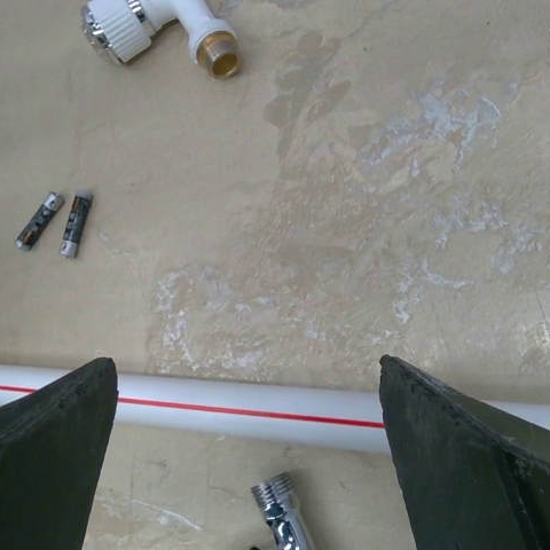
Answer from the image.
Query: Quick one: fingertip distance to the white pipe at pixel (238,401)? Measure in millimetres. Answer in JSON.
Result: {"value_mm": 84}
